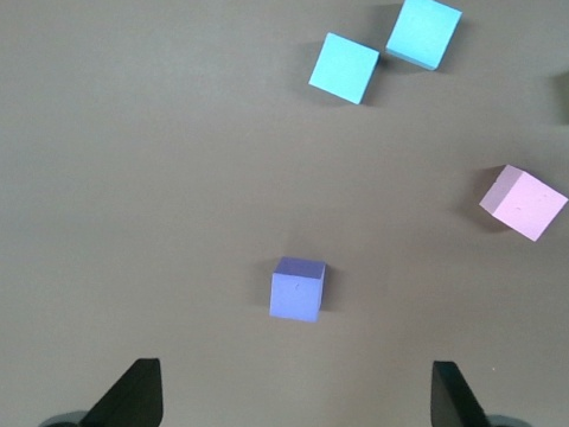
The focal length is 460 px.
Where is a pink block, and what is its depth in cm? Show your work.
Location: (517, 199)
Opposite edges: (494, 183), (551, 221)
Size in pixels = √((551 − 494)² + (221 − 183)²) = 69 px
True size ≈ 7.8 cm
Distance = focal length × true size ÷ size in pixels = 460 × 7.8 ÷ 69 = 52.0 cm
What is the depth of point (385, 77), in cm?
56.0
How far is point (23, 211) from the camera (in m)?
0.653
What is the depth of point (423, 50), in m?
0.493
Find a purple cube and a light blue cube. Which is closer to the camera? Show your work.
Purple cube: pixel (299, 279), depth ≈ 57.0 cm
Light blue cube: pixel (424, 25), depth ≈ 48.7 cm
Comparison: 48.7 < 57.0
Closer: light blue cube
